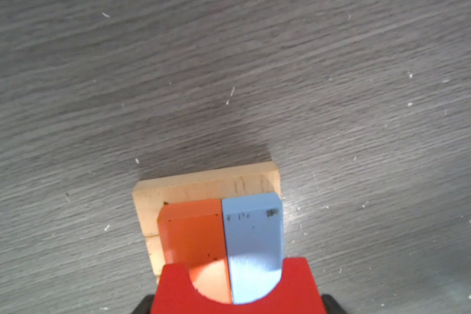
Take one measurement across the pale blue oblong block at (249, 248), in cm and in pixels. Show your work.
Real span: about 2.8 cm
Opposite edges: (226, 251), (283, 245)
Apparent span = sqrt((283 - 226)^2 + (251 - 245)^2) = 57 px
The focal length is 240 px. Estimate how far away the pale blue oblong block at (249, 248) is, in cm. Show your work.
Depth = focal length * real span / apparent span = 240 * 2.8 / 57 = 11.8 cm
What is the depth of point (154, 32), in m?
0.11
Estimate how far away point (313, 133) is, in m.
0.13
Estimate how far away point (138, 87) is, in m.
0.12
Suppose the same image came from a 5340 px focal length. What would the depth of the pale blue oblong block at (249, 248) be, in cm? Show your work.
Depth = focal length * real span / apparent span = 5340 * 2.8 / 57 = 262.3 cm
